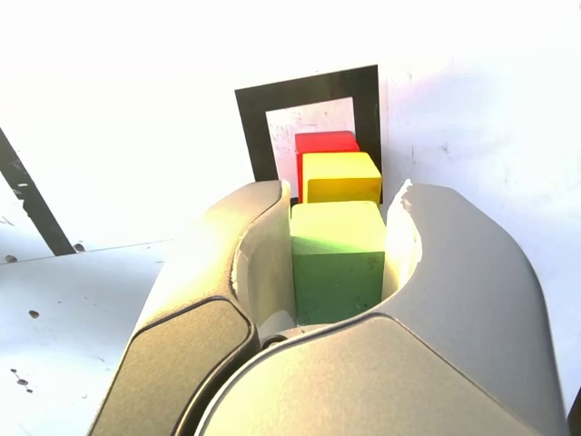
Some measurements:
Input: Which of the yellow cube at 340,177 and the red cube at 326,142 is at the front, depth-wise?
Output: The yellow cube.
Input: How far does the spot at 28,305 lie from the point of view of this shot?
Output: ~34.0 centimeters.
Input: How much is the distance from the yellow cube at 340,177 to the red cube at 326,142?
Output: ~6.2 centimeters.
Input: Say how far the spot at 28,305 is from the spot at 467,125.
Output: ~42.0 centimeters.
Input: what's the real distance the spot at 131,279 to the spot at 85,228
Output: ~6.1 centimeters.
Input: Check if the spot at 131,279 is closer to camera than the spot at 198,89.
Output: No.
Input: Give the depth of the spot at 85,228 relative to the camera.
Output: ~29.6 centimeters.
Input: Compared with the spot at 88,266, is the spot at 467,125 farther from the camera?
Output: No.
